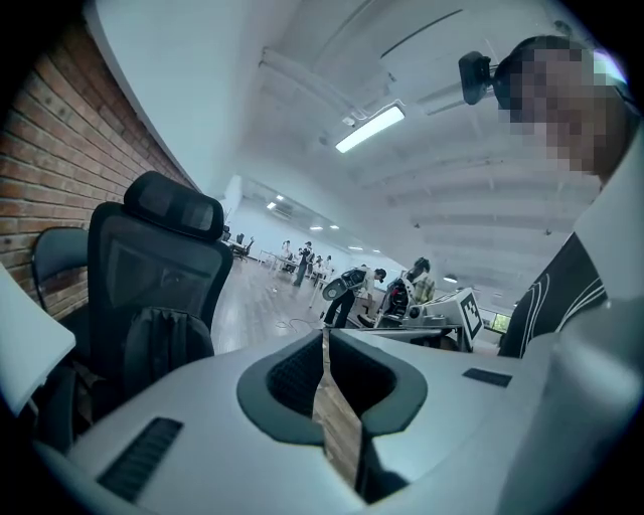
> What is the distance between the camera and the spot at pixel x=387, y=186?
3189 millimetres.
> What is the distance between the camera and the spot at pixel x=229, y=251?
562 millimetres.
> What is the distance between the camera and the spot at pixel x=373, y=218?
3853 millimetres.
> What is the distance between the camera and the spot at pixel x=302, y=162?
2756 millimetres.
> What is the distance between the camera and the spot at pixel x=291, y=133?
2241 millimetres.
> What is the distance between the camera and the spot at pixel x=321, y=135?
2117 millimetres.
